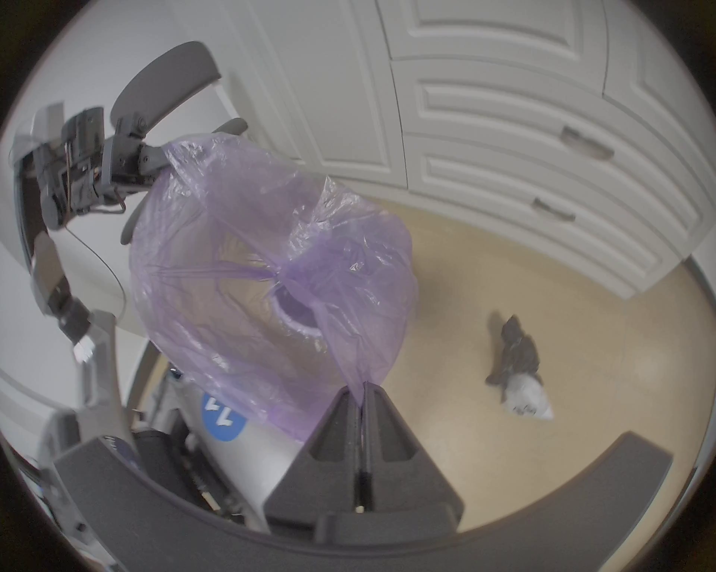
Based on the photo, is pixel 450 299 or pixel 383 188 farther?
pixel 383 188

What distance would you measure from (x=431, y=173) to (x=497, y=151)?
7.29 inches

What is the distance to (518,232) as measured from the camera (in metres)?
0.436

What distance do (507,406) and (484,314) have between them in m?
0.217

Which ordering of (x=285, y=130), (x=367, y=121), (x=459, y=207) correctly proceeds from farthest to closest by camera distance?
(x=285, y=130) > (x=459, y=207) > (x=367, y=121)

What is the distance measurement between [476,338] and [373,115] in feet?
1.980

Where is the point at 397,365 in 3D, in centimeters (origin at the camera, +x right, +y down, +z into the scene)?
(9.4, 18.1, 42.1)

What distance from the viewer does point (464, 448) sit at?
300 mm

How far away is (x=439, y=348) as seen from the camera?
41.4cm

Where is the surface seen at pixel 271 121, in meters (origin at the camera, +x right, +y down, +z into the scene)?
(-0.332, -0.640, 0.568)

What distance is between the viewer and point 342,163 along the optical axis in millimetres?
609

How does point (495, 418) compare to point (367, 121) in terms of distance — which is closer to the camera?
point (495, 418)

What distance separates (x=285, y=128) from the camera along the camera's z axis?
57.6 centimetres

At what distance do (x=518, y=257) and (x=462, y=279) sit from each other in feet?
0.630

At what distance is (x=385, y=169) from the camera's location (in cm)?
53.7

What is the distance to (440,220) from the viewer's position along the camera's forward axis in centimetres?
57.0

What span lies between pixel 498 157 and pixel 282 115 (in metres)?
0.691

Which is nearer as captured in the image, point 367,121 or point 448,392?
point 448,392

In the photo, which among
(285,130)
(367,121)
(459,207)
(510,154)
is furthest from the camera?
(285,130)

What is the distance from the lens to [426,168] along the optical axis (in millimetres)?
453

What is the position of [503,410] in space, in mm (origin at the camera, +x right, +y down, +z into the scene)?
(316, 267, 311)

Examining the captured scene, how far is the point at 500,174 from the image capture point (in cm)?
33.9

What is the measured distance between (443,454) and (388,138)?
0.766 metres
